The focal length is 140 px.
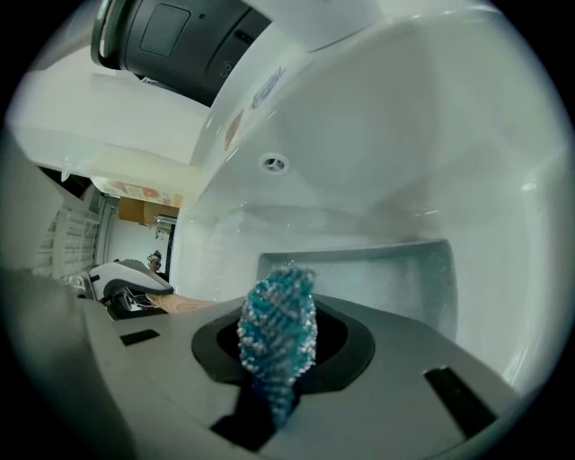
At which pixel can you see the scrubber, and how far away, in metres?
[278, 328], 0.060 metres

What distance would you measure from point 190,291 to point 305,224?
280mm

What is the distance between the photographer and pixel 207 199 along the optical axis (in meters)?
0.188

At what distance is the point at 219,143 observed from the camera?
15.4cm

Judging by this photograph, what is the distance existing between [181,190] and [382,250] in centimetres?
31.5

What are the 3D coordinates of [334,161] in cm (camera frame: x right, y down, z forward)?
(3.5, -4.7, 9.1)

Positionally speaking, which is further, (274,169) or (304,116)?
(274,169)

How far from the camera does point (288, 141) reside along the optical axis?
3.20 inches

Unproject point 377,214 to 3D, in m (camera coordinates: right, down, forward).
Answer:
(0.099, -0.013, 0.132)

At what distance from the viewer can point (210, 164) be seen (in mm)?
166

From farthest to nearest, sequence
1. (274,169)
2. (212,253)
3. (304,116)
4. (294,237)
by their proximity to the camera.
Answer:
(212,253) > (294,237) > (274,169) > (304,116)

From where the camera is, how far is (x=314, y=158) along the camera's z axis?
92 mm

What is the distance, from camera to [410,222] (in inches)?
4.35

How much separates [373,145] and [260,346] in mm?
132

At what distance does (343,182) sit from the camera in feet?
0.366

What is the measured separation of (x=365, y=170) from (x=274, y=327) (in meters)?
0.120

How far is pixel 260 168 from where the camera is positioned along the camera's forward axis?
112 millimetres

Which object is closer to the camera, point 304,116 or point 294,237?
point 304,116
